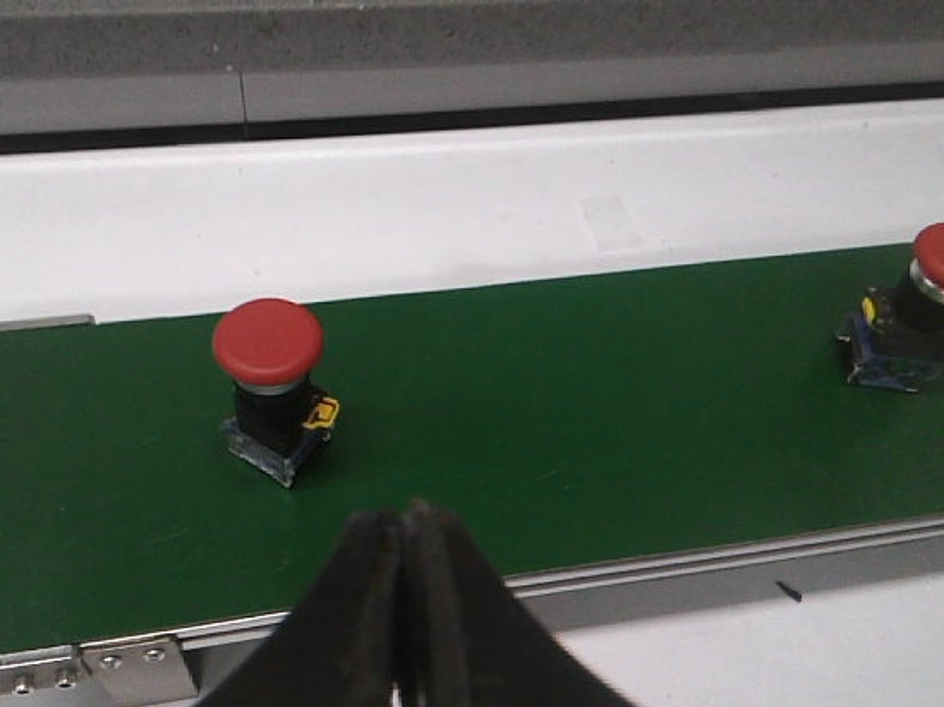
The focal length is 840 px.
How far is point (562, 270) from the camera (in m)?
0.520
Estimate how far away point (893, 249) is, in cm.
44.2
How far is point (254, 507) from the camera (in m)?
0.338
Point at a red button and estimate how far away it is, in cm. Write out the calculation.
Position in the image: (266, 342)
Edge pixels: (213, 342), (321, 342)
Apparent span = 321 − 213 = 108 px
Physical span ≈ 3.8 cm
Distance = focal length × physical span ÷ apparent span = 840 × 3.8 ÷ 108 = 29.6 cm
